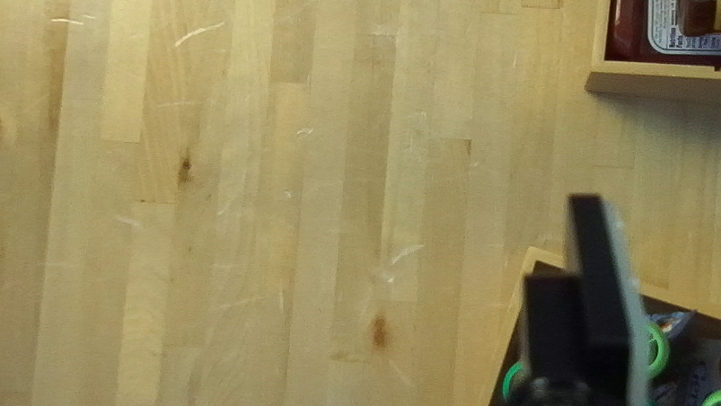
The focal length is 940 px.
Input: Can you see whether the spot at pixel (x=24, y=211) or the spot at pixel (x=631, y=388) is farther from the camera? Tell me briefly.
Output: The more distant is the spot at pixel (x=24, y=211).
Input: quick check: the spot at pixel (x=712, y=182) or the spot at pixel (x=630, y=318) closer to cam? Tell me briefly.
Output: The spot at pixel (x=630, y=318) is closer.
Input: What's the depth to the spot at pixel (x=388, y=233)? Use cm. Tell me briefly.
Output: I'd say 64.3cm.
Input: i need the depth for the spot at pixel (x=63, y=66)
Use cm. Tell me briefly.
Output: 68.6cm from the camera.
Input: I'm checking: the spot at pixel (x=82, y=70) further than 29cm from the camera?
Output: Yes
